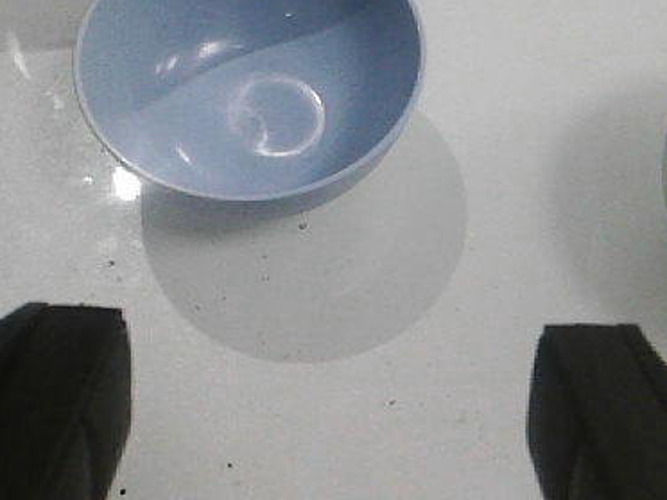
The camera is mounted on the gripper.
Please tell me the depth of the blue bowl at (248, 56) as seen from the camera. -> 38.9 cm
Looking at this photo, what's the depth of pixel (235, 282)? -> 35.5 cm
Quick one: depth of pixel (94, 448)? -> 10.0 cm
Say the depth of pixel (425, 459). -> 32.5 cm
